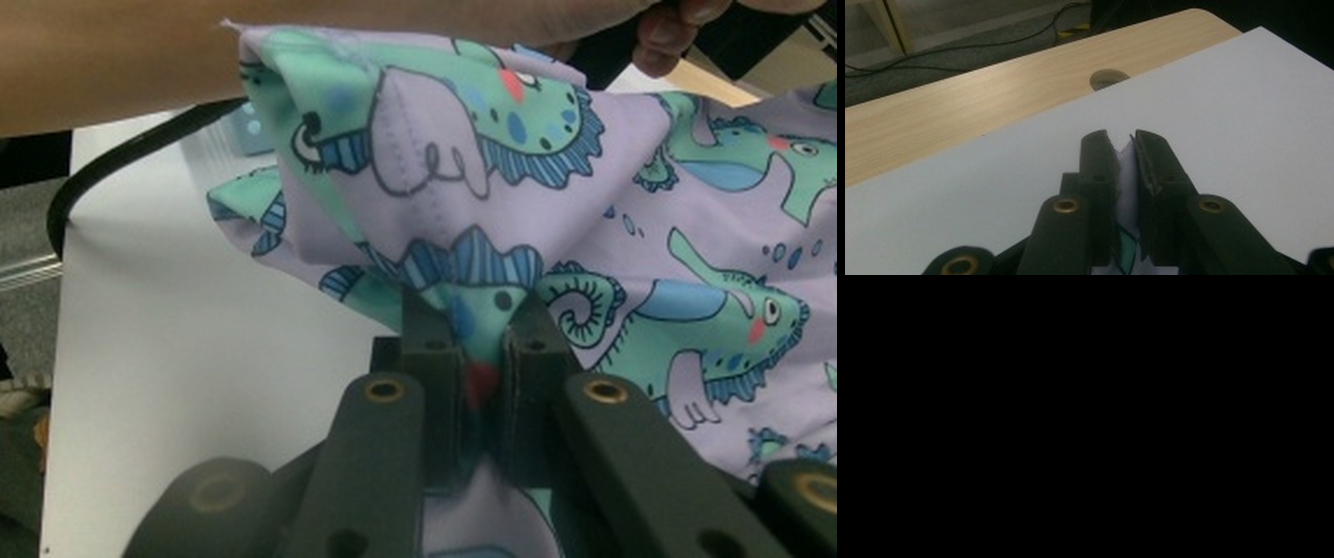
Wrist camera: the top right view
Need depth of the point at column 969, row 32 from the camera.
Its depth is about 1.447 metres.
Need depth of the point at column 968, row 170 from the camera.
Its depth is about 0.222 metres.
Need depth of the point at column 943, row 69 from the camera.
Its depth is about 1.271 metres.
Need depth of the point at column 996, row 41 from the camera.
Its depth is about 1.438 metres.
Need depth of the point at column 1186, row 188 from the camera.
Its depth is about 0.077 metres.
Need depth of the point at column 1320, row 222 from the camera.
Its depth is about 0.234 metres.
